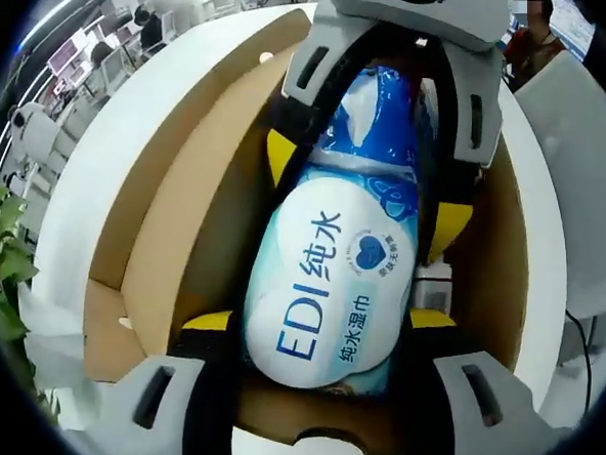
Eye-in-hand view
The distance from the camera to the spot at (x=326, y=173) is 5.1 in.
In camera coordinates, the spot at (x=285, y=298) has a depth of 3.9 in.
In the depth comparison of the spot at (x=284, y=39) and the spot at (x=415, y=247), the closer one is the spot at (x=415, y=247).
